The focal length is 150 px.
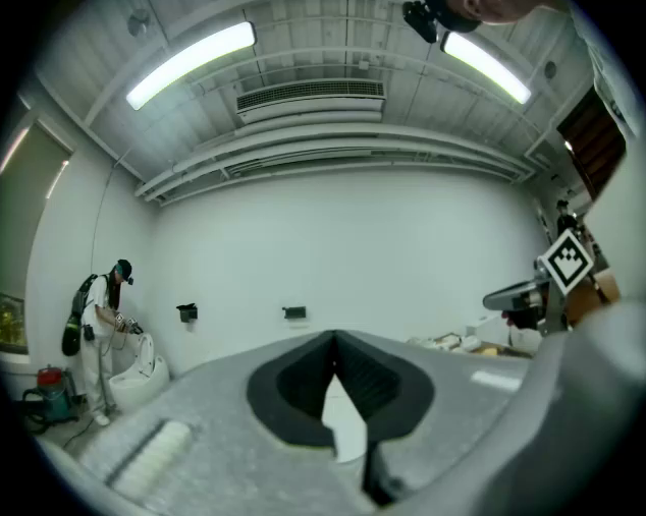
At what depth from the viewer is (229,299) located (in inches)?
57.45

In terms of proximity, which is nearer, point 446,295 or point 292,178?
point 446,295

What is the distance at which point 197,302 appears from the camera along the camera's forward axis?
1.467 metres

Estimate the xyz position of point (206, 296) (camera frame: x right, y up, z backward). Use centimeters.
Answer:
(-132.1, -44.1, -148.1)

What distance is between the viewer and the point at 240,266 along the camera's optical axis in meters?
1.544

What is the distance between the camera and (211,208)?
179.2cm

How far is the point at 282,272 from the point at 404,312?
4.125 feet

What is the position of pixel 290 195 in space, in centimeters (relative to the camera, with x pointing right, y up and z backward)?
(-38.6, 74.6, -174.6)

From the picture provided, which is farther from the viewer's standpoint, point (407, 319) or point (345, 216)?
point (345, 216)

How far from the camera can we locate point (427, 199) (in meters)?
1.644

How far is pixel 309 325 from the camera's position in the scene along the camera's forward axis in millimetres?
1369

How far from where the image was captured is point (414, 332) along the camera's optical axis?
1284 millimetres

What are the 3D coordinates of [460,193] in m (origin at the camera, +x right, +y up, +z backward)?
(1.964, 0.922, -1.656)

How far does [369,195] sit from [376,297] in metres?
1.155

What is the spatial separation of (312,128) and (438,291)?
2134 millimetres

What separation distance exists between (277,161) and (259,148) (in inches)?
11.38

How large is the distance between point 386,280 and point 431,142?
1.806 meters

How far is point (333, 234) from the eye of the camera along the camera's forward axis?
1.581 metres

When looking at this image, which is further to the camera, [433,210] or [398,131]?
[433,210]

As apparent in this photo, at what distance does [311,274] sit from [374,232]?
0.791 m

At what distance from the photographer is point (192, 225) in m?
1.746
